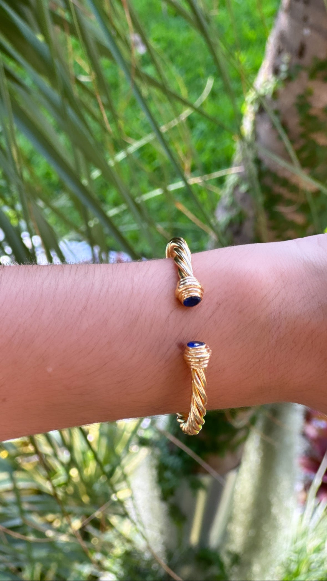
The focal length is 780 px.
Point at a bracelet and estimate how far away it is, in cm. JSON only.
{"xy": [192, 347], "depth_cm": 24.7}
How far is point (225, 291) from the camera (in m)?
0.26
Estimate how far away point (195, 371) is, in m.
0.25
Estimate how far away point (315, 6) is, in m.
0.36
